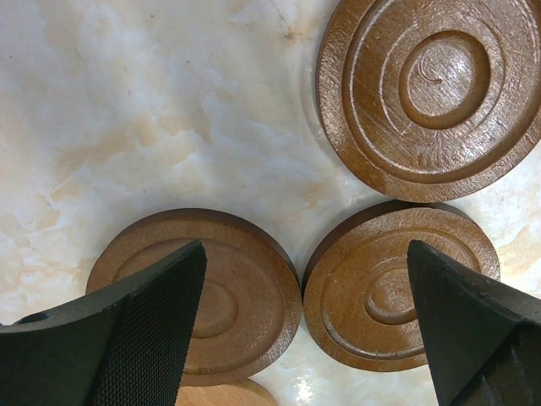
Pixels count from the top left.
the brown coaster at [443, 72] along-axis offset from fingertips: 7 cm
left/right shift for the brown coaster at [443, 72]: right by 6 cm
